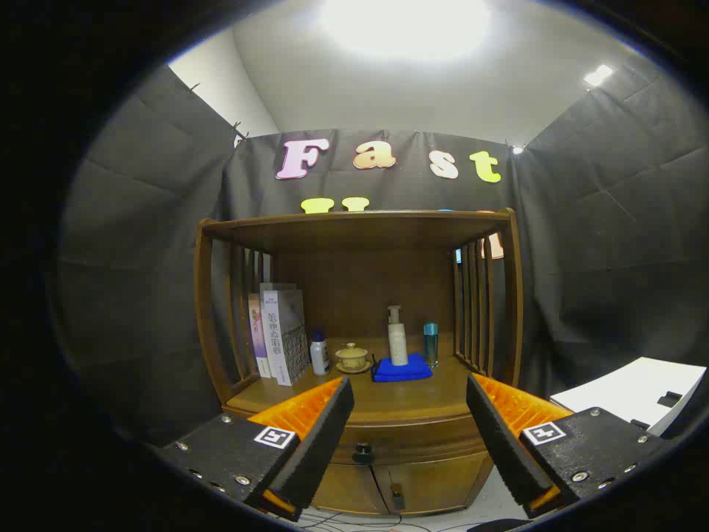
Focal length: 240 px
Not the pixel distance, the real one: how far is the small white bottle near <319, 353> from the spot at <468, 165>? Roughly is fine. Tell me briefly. roughly 54 in
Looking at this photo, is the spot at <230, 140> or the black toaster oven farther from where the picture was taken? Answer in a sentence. I can't spot any black toaster oven.
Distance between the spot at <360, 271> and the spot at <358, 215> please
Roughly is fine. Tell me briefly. 14 in
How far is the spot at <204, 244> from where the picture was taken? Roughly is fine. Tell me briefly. Roughly 15 in from the viewpoint.
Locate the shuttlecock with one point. There isn't a shuttlecock in this view.
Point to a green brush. I can't spot any green brush.
